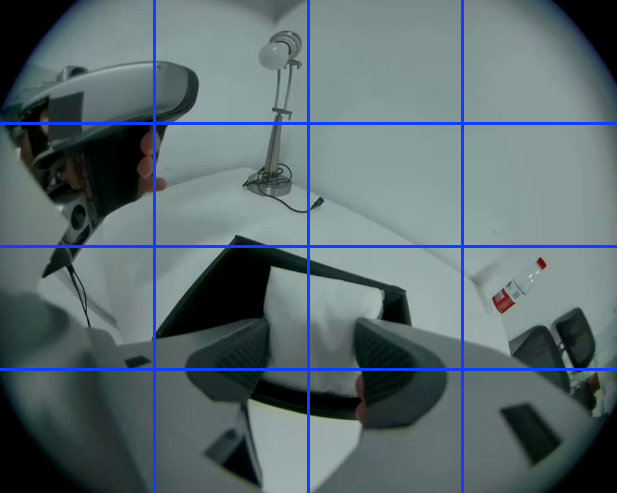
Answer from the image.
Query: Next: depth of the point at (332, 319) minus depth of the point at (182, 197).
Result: -26.5 cm
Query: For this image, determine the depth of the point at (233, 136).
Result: 49.9 cm
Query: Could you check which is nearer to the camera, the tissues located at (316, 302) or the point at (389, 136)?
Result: The tissues located at (316, 302)
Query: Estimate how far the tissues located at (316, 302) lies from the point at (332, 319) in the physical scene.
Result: 1.6 cm
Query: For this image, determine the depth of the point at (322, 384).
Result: 8.0 cm
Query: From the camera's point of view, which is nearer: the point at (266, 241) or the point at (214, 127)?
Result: The point at (266, 241)
